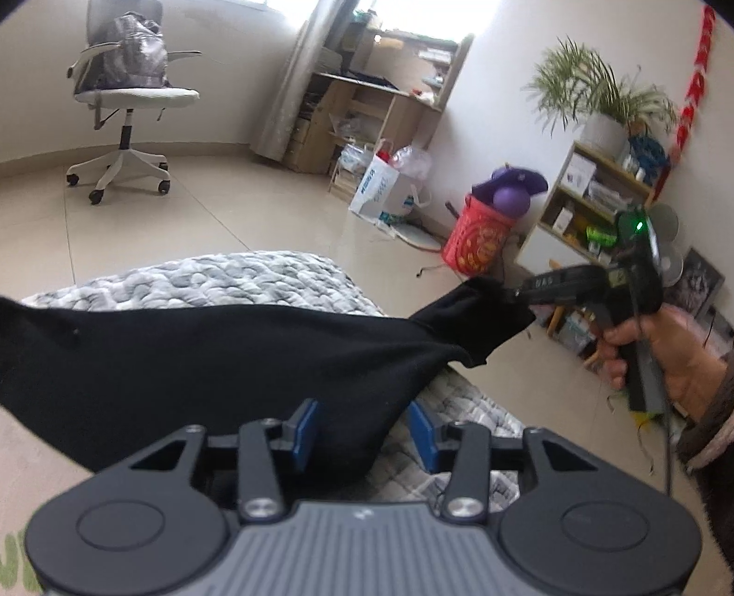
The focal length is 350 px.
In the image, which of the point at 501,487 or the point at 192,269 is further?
the point at 192,269

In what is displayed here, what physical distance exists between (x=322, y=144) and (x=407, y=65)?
76.3 cm

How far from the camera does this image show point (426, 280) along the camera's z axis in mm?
1378

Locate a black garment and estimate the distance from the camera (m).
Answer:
(204, 360), 0.166 m

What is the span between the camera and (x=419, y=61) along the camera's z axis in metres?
1.759

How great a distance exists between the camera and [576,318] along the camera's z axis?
4.229ft

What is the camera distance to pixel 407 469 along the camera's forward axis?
6.29 inches

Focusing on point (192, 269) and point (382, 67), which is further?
point (382, 67)

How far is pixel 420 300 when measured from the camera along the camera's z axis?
4.012 feet

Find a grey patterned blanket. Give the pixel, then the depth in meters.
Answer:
[204,281], 0.233 meters

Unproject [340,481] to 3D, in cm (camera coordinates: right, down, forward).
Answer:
(-1.1, 8.0, 13.8)

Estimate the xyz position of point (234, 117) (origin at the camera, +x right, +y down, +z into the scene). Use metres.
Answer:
(-0.825, -1.163, 1.885)

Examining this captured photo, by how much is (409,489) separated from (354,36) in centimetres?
263.1

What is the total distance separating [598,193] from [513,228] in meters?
0.494

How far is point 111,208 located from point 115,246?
318 millimetres

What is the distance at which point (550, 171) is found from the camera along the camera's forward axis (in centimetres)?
134.9

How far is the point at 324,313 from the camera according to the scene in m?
0.241

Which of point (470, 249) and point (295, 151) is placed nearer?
point (470, 249)

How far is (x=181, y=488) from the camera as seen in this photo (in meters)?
0.058
